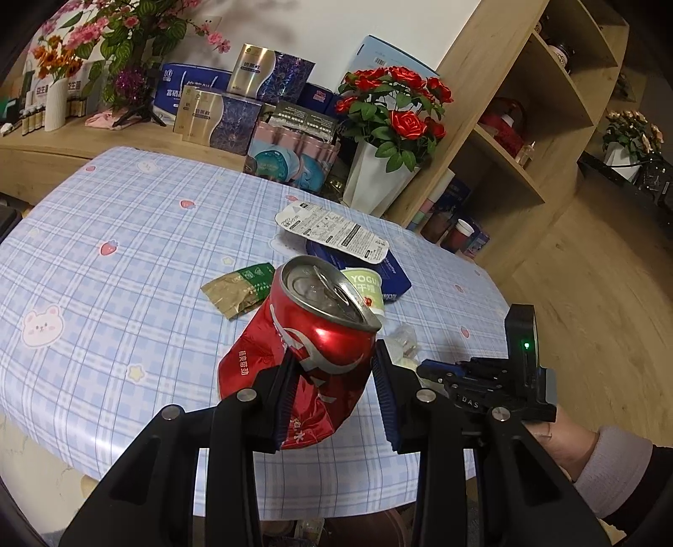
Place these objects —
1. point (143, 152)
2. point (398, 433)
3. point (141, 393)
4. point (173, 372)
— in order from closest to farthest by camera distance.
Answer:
point (398, 433), point (141, 393), point (173, 372), point (143, 152)

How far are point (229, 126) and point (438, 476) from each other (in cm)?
78.4

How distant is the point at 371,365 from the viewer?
11.8 cm

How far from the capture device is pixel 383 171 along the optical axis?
578mm

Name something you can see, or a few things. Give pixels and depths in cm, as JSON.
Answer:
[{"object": "crushed red soda can", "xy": [311, 349], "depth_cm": 10.4}, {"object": "checked tablecloth", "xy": [126, 219], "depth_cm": 28.2}]

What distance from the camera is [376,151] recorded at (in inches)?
21.75

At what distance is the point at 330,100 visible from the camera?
2.131 ft

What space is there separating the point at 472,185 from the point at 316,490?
3.708ft

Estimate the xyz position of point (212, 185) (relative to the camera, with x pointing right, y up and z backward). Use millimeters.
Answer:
(-235, 180, -435)

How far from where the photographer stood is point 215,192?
423 millimetres

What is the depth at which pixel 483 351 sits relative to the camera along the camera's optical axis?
1.474 ft

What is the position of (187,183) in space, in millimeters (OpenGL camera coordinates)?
(-276, 180, -406)

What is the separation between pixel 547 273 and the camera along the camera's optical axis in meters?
0.683

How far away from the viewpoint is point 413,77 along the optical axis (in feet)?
1.281

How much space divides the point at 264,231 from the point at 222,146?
427mm

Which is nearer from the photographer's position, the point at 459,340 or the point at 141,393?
the point at 141,393

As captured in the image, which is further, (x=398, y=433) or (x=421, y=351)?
(x=421, y=351)

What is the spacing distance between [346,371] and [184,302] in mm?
224
